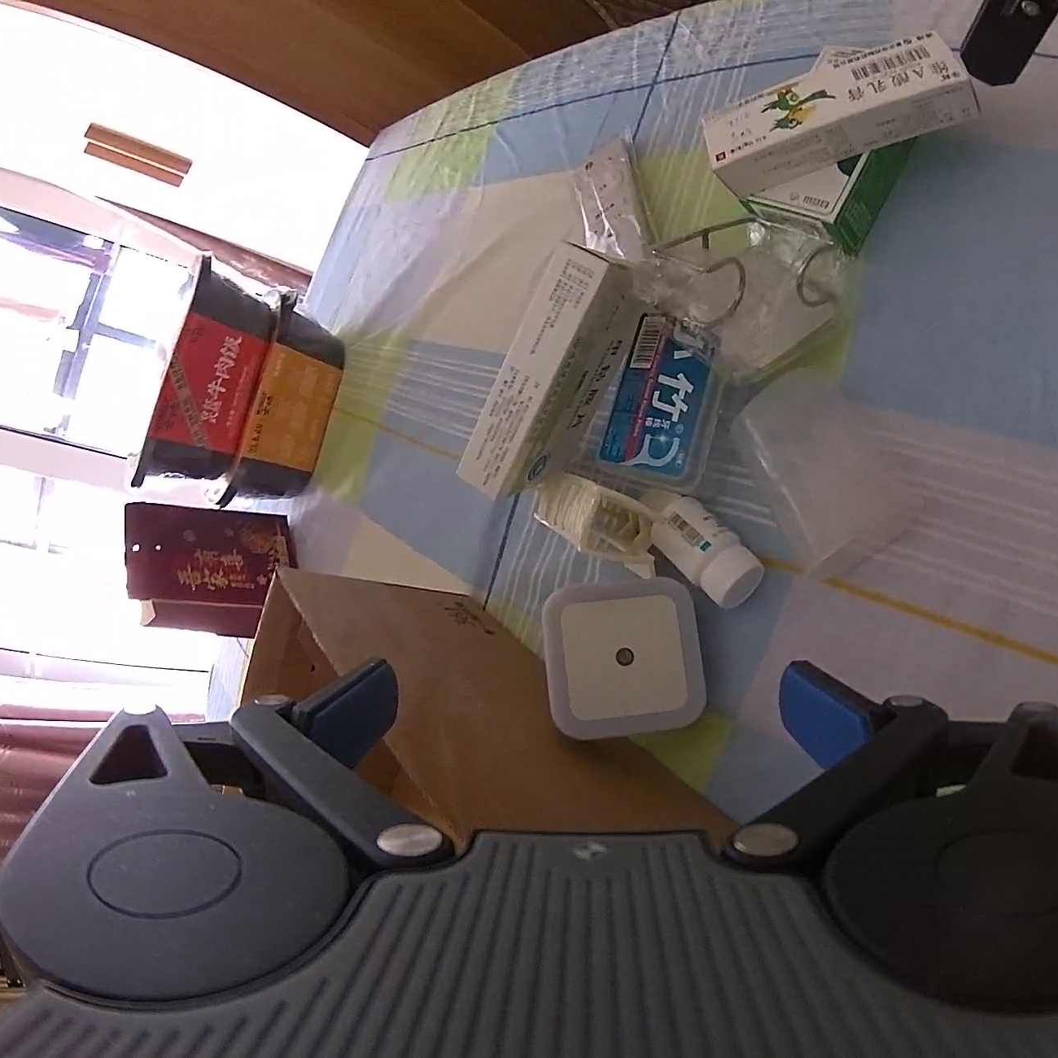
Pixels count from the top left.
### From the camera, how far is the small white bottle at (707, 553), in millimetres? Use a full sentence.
From the viewpoint of this photo, the small white bottle at (707, 553) is 236mm away.

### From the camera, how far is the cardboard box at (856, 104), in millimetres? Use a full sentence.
From the viewpoint of this photo, the cardboard box at (856, 104) is 185mm away.

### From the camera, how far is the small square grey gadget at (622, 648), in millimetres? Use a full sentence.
From the viewpoint of this photo, the small square grey gadget at (622, 648) is 238mm away.

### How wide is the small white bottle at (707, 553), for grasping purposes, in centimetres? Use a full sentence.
The small white bottle at (707, 553) measures 2.5cm across.

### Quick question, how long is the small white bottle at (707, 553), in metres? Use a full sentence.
The estimated length of the small white bottle at (707, 553) is 0.062m.

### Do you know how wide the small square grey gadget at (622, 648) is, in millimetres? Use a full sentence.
Side to side, the width of the small square grey gadget at (622, 648) is about 62mm.

